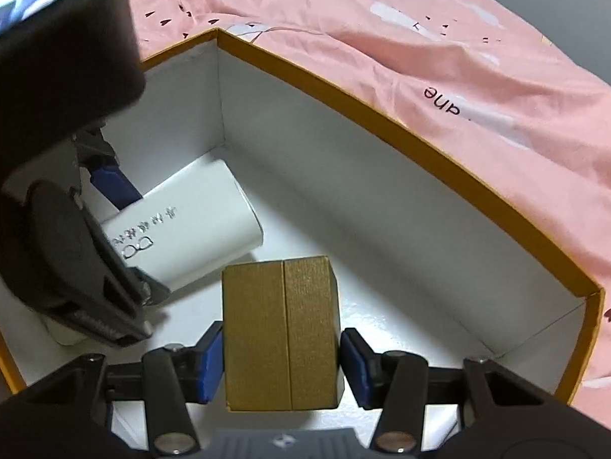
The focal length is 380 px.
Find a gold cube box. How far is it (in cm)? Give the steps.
Pixel: (280, 308)
Endpoints: (277, 261), (286, 410)
Size in pixels = √((286 - 277)² + (410 - 261)²) = 149 px
Real size ≈ 5.2 cm
Distance from the camera = focal length × real size / size in pixels = 380 × 5.2 / 149 = 13.3 cm
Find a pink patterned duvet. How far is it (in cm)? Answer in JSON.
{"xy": [456, 67], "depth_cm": 40.2}
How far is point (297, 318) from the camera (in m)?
0.13
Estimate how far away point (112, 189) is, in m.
0.21
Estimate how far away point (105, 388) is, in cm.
7.9
